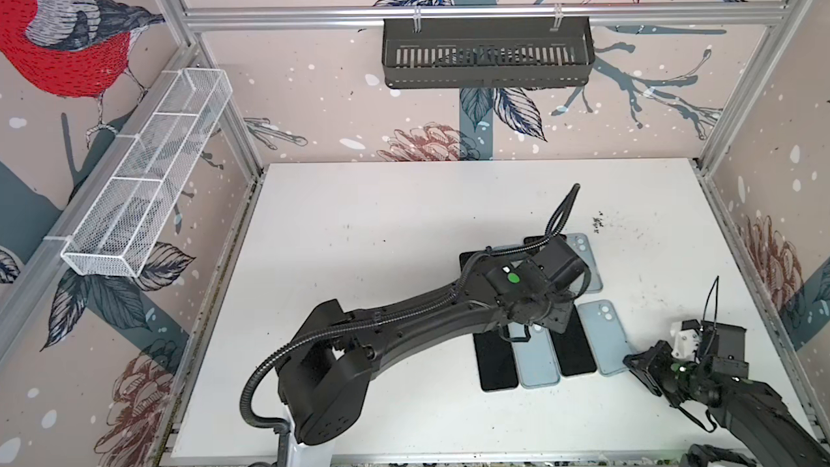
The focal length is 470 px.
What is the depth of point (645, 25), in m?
1.016
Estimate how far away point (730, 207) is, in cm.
119.7
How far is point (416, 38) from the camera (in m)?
0.962
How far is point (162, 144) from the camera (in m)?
0.856
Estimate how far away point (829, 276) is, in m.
0.860
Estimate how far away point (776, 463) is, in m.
0.511
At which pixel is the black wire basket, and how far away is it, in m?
(491, 56), 1.091 m
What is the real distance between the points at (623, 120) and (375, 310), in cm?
93.1
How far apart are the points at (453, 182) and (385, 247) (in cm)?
26.0
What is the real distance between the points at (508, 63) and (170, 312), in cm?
88.2
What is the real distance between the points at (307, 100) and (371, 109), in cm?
15.2
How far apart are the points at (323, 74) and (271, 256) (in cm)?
43.3
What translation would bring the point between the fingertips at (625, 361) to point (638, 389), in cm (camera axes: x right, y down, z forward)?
1.1, 4.0, -3.5
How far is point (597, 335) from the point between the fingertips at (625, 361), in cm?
7.7
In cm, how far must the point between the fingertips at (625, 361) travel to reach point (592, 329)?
8.9
